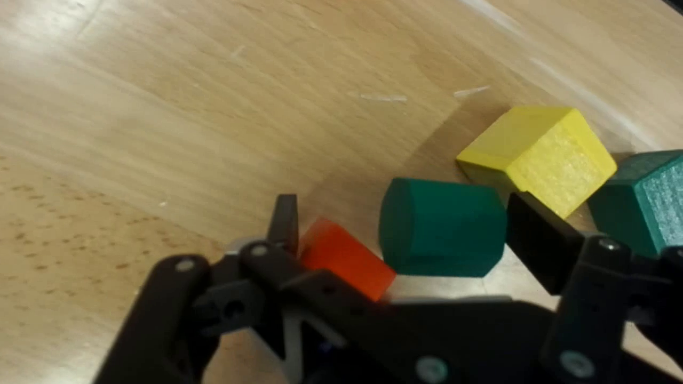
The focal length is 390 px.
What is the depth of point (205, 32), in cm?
15.8
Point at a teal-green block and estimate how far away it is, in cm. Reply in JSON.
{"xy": [650, 197], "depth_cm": 17.3}
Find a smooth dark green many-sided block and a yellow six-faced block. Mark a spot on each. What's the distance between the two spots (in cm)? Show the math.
Smooth dark green many-sided block: at (443, 227), depth ~ 14.0 cm
Yellow six-faced block: at (533, 154), depth ~ 15.2 cm
Gap across the image ~ 4.7 cm
Depth gap = 15.2 - 14.0 = 1.2 cm
Straight-line distance = sqrt(gap across the image**2 + depth gap**2) = sqrt(4.7**2 + 1.2**2) = 4.9 cm
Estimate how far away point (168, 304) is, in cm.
9.0
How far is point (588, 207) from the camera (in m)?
0.200
